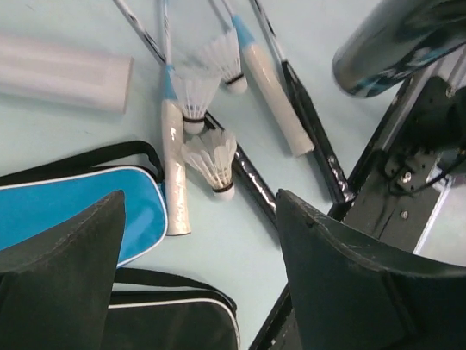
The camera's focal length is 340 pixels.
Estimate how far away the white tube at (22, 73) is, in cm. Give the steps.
Real size ≈ 6.0 cm
Endpoints: (19, 95), (29, 39)
Size in pixels = √((29 − 19)² + (95 − 39)²) = 57 px
Depth = focal length × real size / size in pixels = 340 × 6.0 / 57 = 35.8 cm
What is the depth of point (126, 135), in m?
0.413
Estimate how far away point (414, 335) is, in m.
0.057
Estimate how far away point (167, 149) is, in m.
0.400
